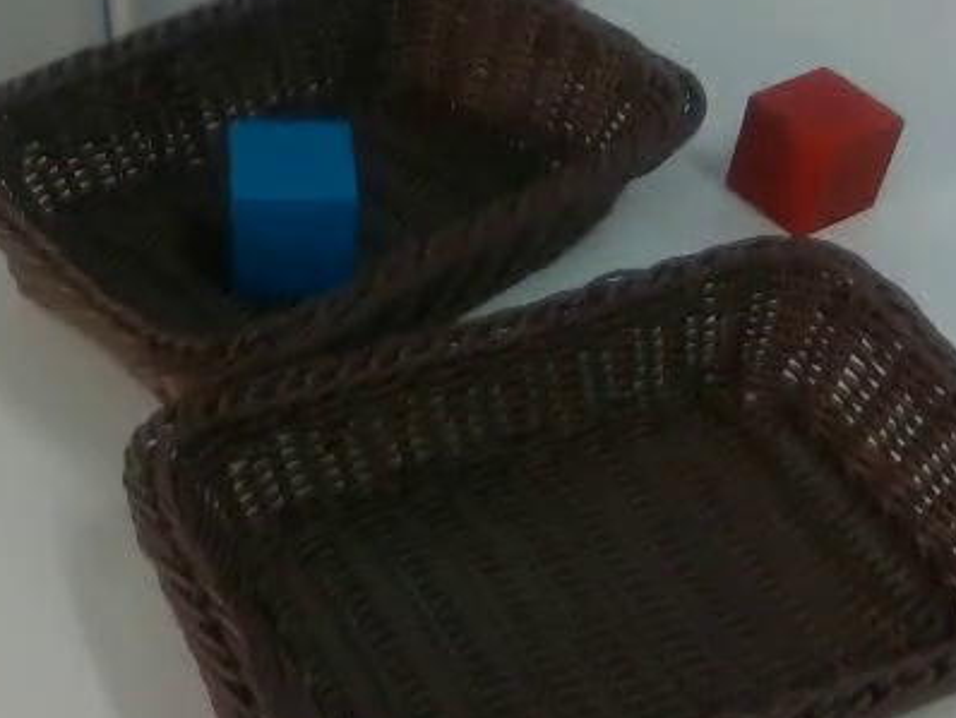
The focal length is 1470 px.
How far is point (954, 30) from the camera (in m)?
0.804
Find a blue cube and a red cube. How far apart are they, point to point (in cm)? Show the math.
Blue cube: pixel (291, 169), depth ≈ 57.4 cm
Red cube: pixel (820, 140), depth ≈ 64.3 cm
Difference in the image plane ≈ 22.7 cm
Depth difference = 64.3 - 57.4 = 6.9 cm
Straight-line distance = sqrt(difference in the image plane^2 + depth difference^2) = sqrt(22.7^2 + 6.9^2) = 23.7 cm
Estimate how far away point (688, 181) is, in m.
0.699
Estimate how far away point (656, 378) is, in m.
0.564
